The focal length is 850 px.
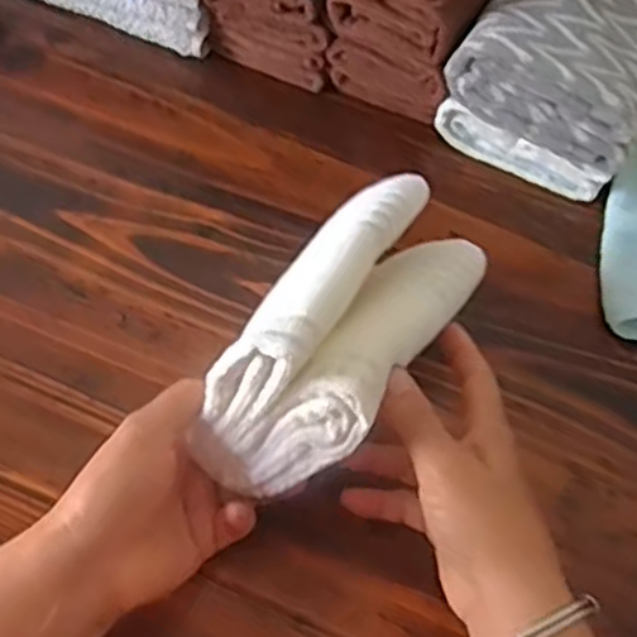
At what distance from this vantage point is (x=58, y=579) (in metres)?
0.366

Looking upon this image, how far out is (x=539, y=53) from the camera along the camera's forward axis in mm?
525

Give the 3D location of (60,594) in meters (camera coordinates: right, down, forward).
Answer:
(-0.111, 0.119, 0.366)

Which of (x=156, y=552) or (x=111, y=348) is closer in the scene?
(x=156, y=552)

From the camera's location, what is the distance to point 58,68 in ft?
2.161

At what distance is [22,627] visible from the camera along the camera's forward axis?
1.179ft

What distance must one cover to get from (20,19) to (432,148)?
344mm

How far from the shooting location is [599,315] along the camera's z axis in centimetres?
54.2

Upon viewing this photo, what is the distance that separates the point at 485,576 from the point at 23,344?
0.309 meters

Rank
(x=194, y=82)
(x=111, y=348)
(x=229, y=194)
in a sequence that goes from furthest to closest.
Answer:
(x=194, y=82), (x=229, y=194), (x=111, y=348)

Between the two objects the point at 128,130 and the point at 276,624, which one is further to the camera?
the point at 128,130

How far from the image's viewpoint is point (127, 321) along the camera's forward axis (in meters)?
0.528

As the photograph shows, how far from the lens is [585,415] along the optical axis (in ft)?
1.650

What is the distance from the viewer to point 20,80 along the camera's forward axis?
648mm

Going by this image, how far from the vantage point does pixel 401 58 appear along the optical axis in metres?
0.590

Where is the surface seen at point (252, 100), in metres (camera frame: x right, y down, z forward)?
(-0.050, -0.166, 0.649)

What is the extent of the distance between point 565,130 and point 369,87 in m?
0.150

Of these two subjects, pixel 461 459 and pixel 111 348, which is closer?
pixel 461 459

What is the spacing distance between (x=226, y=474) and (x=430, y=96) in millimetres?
322

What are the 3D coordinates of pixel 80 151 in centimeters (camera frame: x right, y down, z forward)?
(-16.9, -11.9, 60.9)

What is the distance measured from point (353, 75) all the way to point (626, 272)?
23.9 centimetres

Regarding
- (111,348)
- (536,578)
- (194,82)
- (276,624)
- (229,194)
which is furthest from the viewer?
(194,82)

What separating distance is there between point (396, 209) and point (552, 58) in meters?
0.168
